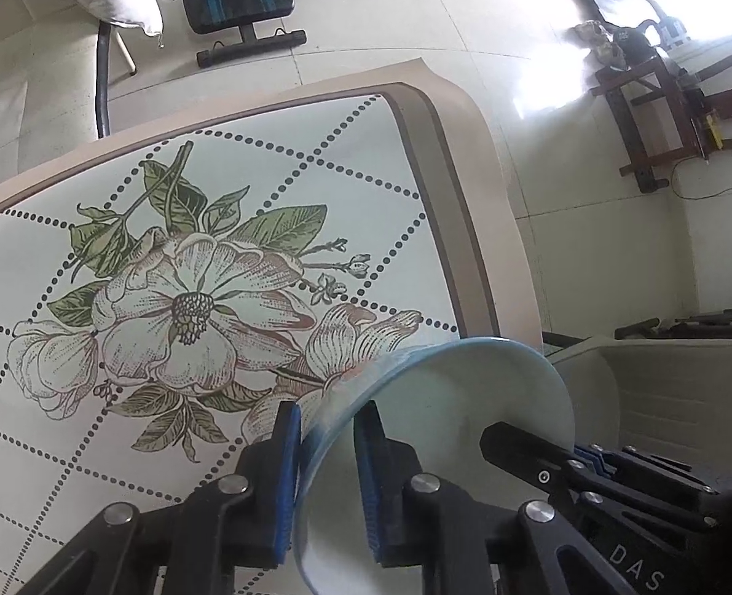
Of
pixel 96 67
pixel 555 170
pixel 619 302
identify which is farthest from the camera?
pixel 619 302

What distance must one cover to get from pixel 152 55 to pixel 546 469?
1.13 meters

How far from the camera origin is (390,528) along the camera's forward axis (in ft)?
0.22

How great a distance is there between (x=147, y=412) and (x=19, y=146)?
492 mm

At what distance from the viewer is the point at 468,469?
0.497ft

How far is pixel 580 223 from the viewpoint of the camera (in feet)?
3.71

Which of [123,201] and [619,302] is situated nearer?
[123,201]

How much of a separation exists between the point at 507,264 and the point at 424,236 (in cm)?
5.1

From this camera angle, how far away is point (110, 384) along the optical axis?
0.13 meters

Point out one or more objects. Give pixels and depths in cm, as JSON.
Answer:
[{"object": "printed flower", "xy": [193, 326], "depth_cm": 14.3}, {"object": "pale blue bowl", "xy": [439, 424], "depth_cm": 15.2}]

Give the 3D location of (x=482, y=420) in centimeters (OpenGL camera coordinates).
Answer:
(5.0, -5.1, -15.0)

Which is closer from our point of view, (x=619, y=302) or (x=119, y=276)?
(x=119, y=276)

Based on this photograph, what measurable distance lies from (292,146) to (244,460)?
0.13m

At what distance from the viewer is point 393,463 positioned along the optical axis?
0.09 metres

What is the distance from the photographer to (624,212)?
1224 millimetres

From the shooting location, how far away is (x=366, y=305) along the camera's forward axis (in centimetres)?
16.5

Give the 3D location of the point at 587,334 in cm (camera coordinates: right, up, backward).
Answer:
(76.7, -11.7, -113.1)

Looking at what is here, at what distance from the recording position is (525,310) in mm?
192
